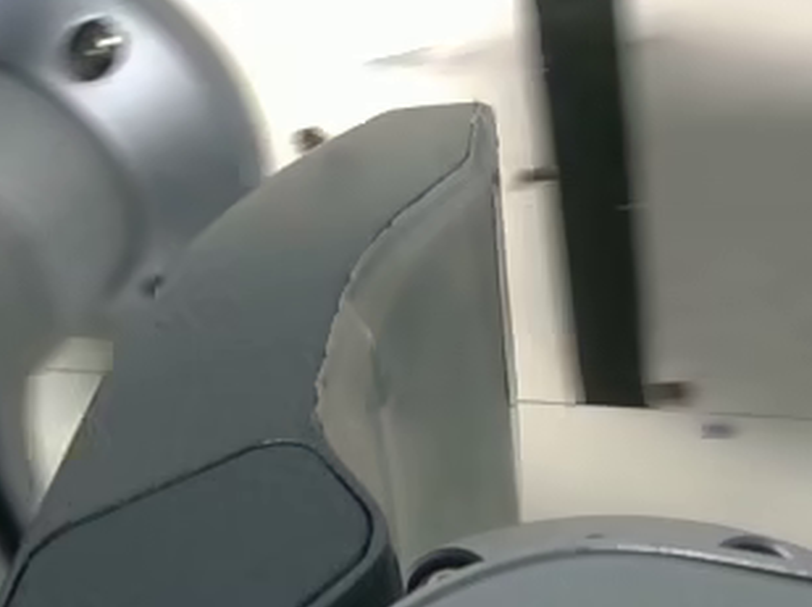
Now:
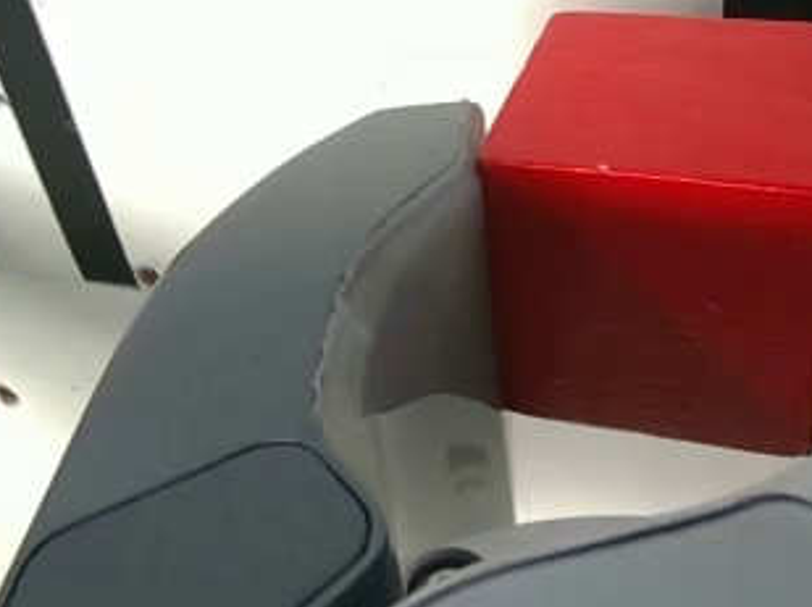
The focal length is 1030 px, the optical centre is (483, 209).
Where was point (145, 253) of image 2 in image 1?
[680, 362]
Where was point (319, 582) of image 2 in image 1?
on the gripper
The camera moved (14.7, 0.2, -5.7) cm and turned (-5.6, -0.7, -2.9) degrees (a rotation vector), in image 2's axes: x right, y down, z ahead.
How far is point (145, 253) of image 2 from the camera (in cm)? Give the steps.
Same point in image 1: (680, 362)
Lens distortion: small
Corrected for the turn = (680, 362) rotated by (5.6, 0.7, 2.9) degrees = (686, 271)
Disparity in x = 686 - 145 = 541 px
Pixels from centre = 686 - 483 = 203 px
Depth = (focal length * move right - pixels from centre * move ahead) / disparity = (1030 * 14.7 - 203 * (-5.7)) / 541 = (15141 - (-1157.1)) / 541 = 16298.1 / 541 = 30.1 cm
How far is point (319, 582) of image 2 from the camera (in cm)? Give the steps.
Same point in image 1: it moves with the camera, so can't triangulate
Depth by eye ≈ 6.6 cm
